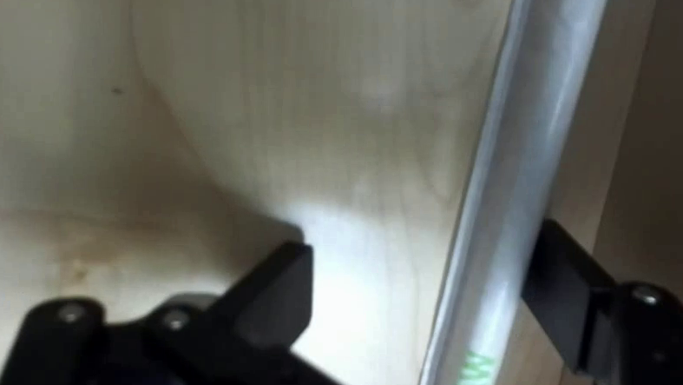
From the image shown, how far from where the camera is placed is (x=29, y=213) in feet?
0.42

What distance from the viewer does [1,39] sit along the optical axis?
0.371 feet

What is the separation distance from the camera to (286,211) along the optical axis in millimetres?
145

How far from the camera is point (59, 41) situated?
117mm

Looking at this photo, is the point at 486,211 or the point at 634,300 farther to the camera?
the point at 486,211

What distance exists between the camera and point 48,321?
4.20 inches

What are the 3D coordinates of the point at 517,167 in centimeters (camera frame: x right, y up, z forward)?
(4.0, 0.6, 14.9)

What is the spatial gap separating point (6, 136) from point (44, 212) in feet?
0.06

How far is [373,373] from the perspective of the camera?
6.68 inches

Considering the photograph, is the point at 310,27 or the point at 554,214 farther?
the point at 554,214

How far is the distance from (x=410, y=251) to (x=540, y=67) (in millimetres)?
52

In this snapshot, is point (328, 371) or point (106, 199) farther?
point (106, 199)

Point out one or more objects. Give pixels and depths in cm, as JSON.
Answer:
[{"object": "white-wrapped straw", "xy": [537, 116], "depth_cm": 14.4}]

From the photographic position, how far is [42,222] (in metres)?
0.13

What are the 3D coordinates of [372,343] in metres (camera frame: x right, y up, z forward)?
(0.008, -0.039, 0.166)

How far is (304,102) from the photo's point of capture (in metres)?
0.14

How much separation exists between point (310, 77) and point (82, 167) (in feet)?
0.17
